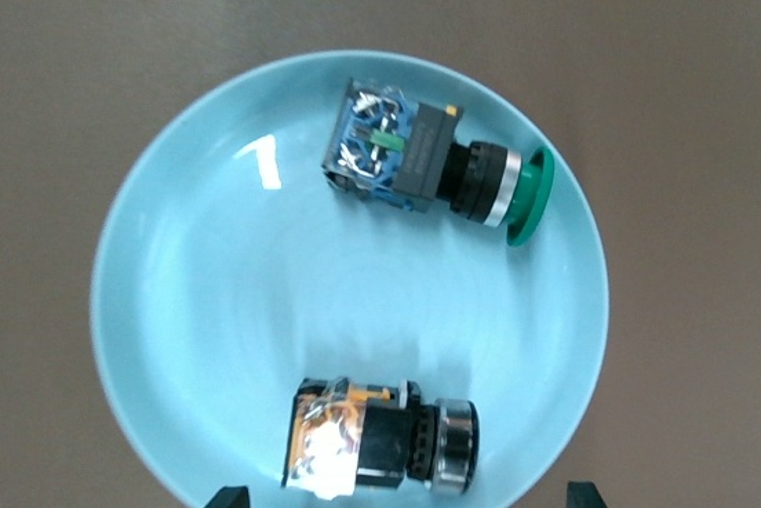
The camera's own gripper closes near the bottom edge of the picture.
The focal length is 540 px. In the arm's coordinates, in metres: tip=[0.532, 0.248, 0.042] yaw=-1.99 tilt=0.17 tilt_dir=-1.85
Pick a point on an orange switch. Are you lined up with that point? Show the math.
Orange switch: at (383, 436)
Spot straight below the gripper: (405, 467)
Gap right in the picture ≈ -0.008 m
Gap up in the picture ≈ 0.012 m
Picture right, in the arm's axes = (cos(yaw), sin(yaw)) = (cos(-1.99), sin(-1.99)) = (-0.407, -0.913)
Picture up, in the arm's axes = (-sin(yaw), cos(yaw)) = (0.913, -0.407)
Move = gap right × picture right + gap up × picture up = -0.008 × (-0.407, -0.913) + 0.012 × (0.913, -0.407) = (0.014, 0.002) m
Target = tip + move = (0.532, 0.248) + (0.014, 0.002) = (0.546, 0.250) m
Distance to move = √(0.014² + 0.002²) = 0.014 m
Lined up (within 0.02 m)? 0.014 < 0.02, so yes
